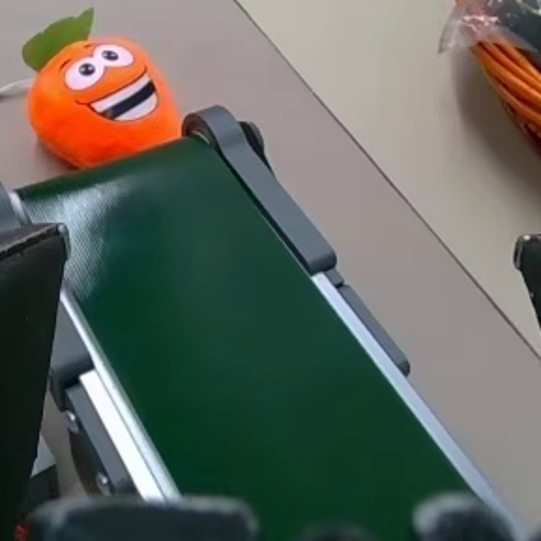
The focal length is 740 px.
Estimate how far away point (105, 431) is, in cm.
21.9
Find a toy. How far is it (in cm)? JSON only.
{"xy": [100, 103], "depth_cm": 34.0}
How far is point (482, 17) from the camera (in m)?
0.384
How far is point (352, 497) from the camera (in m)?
0.217
